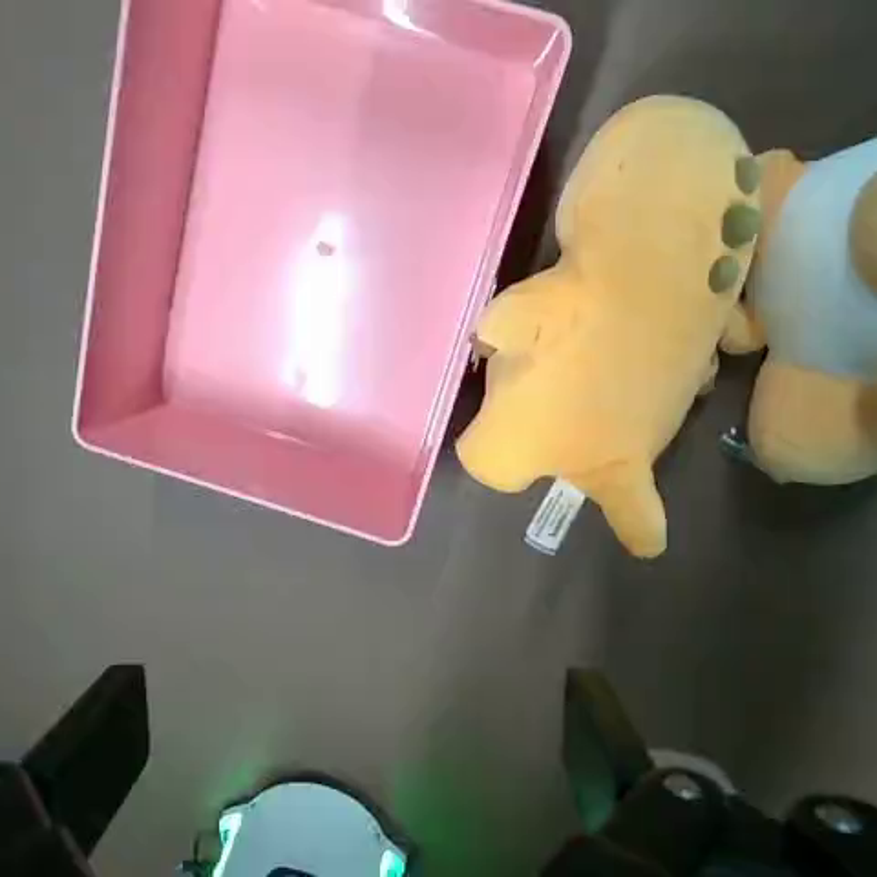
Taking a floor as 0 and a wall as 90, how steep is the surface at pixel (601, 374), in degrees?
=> 7
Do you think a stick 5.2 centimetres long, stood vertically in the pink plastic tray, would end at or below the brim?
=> Yes.
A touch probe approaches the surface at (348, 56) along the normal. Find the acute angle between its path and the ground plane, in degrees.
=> 90
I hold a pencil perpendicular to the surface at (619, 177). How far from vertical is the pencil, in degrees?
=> 41
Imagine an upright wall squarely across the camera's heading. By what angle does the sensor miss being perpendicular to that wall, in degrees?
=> 19
